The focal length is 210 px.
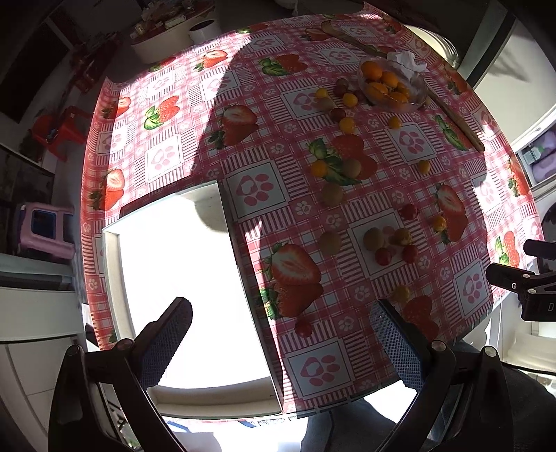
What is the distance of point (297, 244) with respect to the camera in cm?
25.3

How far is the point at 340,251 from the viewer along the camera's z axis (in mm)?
247

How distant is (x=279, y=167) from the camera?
27.3 cm

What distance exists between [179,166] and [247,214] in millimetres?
141

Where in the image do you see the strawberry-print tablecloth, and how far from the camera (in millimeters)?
(257,187), 269 millimeters

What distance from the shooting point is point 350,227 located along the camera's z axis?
251 mm

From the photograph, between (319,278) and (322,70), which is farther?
(322,70)

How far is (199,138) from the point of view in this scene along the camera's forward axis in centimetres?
29.5

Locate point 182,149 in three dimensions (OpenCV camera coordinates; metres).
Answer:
(-0.154, -0.139, 0.294)

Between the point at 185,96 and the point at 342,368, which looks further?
the point at 185,96

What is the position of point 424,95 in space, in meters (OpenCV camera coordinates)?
(0.234, -0.229, 0.231)

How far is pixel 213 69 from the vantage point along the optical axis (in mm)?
325

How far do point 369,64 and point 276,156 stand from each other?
228 millimetres

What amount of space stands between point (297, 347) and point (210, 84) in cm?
45.6

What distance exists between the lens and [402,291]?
0.22 metres

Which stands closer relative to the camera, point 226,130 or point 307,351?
point 307,351

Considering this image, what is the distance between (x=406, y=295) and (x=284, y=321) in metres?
0.15

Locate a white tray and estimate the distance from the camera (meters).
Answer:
(181,278), 0.253 meters

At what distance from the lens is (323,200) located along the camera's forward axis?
259 mm
